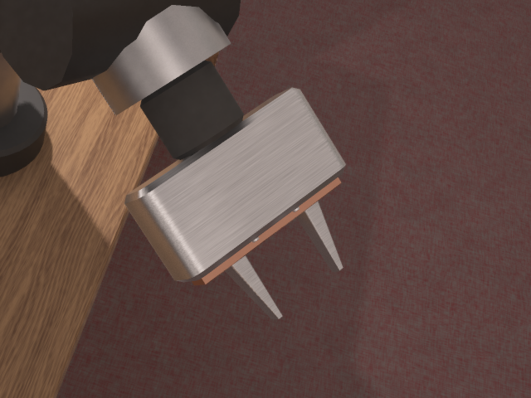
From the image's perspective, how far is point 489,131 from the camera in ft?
8.044

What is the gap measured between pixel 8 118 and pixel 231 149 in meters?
0.407

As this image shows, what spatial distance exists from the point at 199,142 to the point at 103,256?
34.7 centimetres

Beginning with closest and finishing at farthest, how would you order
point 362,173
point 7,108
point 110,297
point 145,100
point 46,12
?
point 46,12
point 145,100
point 7,108
point 110,297
point 362,173

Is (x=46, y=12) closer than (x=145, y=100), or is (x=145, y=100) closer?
(x=46, y=12)

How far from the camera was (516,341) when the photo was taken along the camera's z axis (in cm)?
198.6

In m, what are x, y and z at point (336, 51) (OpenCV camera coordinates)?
(0.174, -0.361, 2.510)

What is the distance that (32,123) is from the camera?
0.971 m

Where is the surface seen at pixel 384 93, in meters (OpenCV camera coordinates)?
(0.284, -0.252, 2.444)

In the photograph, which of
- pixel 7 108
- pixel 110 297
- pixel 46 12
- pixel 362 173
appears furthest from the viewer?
pixel 362 173

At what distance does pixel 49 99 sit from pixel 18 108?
0.251ft

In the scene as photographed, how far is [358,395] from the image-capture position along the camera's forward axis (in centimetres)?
178.9

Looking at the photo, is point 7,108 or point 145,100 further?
point 7,108

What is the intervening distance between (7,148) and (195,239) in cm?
39.7

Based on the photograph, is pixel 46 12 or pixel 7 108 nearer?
pixel 46 12

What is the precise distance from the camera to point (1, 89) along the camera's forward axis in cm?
91.7

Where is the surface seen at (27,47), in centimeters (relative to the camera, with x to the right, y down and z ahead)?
(-13.8, -8.8, 59.4)

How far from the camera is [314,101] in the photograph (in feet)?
7.694

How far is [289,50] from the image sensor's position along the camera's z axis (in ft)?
8.077

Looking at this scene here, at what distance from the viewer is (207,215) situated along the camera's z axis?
1.981 feet

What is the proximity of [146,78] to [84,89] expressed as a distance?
1.674ft

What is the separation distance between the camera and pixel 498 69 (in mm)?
2656

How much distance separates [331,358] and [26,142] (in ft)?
3.283
